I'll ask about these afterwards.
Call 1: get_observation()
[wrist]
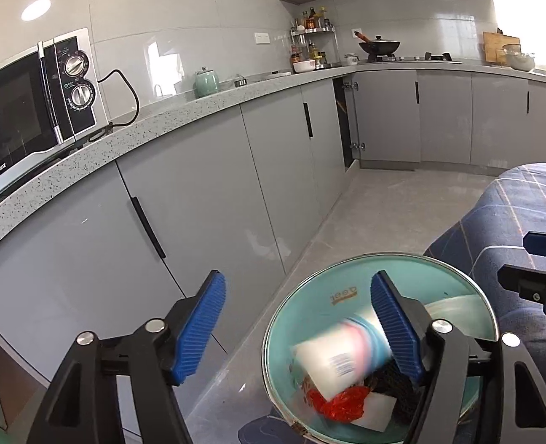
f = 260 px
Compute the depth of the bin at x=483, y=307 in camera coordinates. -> 0.18m.
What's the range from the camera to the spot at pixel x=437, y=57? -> The camera is 1.27m from the spot at pixel x=437, y=57.
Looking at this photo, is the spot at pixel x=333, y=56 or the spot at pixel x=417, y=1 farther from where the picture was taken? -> The spot at pixel x=333, y=56 sits farther back.
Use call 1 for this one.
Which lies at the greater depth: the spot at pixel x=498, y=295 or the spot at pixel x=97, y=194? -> I think the spot at pixel x=97, y=194.
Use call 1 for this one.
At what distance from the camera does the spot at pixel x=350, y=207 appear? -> It's about 1.46m away.
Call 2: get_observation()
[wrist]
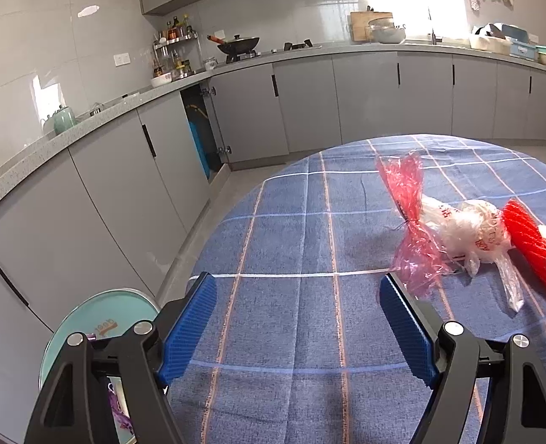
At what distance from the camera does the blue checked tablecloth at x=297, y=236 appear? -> About 0.27m.
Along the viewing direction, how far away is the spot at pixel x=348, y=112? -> The spot at pixel x=348, y=112 sits about 1.57m away.
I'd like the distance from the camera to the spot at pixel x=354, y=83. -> 1.44m or so.
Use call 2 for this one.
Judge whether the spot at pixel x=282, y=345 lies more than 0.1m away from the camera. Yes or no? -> Yes
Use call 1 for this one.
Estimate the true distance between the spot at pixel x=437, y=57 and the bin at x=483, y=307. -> Approximately 1.89m.
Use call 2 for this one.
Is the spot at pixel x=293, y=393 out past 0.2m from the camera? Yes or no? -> No
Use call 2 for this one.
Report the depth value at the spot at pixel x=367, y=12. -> Roughly 1.43m.
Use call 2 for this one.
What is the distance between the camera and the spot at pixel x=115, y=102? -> Maybe 1.31m.
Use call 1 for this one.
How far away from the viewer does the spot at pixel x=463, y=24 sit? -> The camera is 1.18m from the spot at pixel x=463, y=24.
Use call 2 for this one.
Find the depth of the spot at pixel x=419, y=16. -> Roughly 1.39m.
